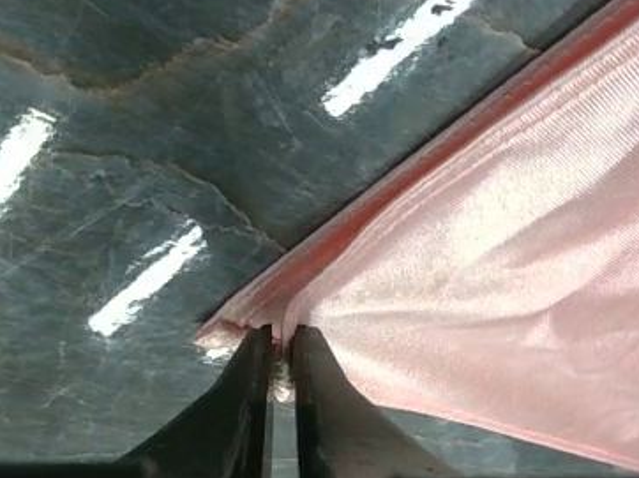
Where along the depth axis is point (64, 226), counting from the camera?
[a] 88.3 centimetres
[b] 23.1 centimetres
[c] 45.2 centimetres
[d] 11.8 centimetres
Answer: [d] 11.8 centimetres
Estimate how far from the lens point (352, 235) is.
[a] 13.6 centimetres
[b] 9.1 centimetres
Answer: [a] 13.6 centimetres
If I'm looking through this camera, how far away is point (315, 452)?
[a] 8.4 centimetres
[b] 5.0 centimetres
[c] 3.0 centimetres
[d] 14.2 centimetres
Answer: [a] 8.4 centimetres
Estimate depth: point (454, 254).
[a] 51.6 centimetres
[b] 14.9 centimetres
[c] 27.8 centimetres
Answer: [b] 14.9 centimetres
Looking at this photo, what's the depth of point (97, 112)?
[a] 5.1 centimetres
[b] 10.0 centimetres
Answer: [b] 10.0 centimetres
How much distance separates the camera from point (285, 90)?
[a] 7.4 centimetres
[b] 10.4 centimetres
[c] 14.7 centimetres
[d] 5.3 centimetres
Answer: [b] 10.4 centimetres
